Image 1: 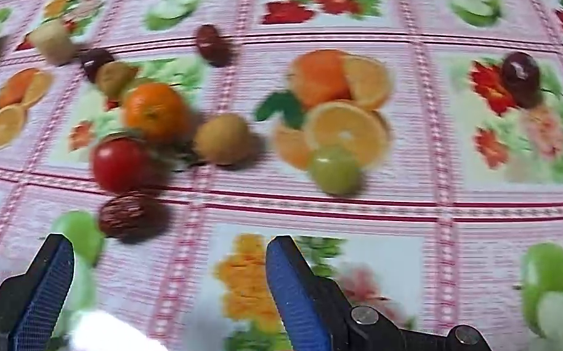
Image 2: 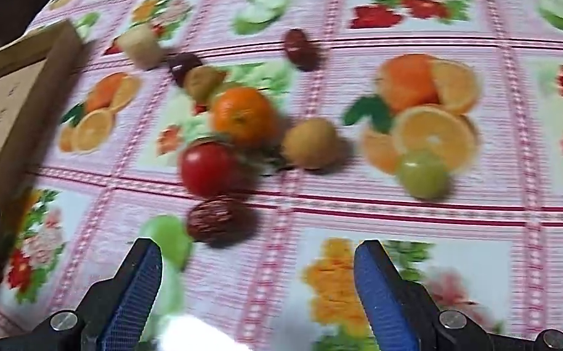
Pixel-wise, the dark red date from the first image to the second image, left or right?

right

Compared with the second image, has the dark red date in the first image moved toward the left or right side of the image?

left

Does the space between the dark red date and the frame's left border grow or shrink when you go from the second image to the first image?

shrink

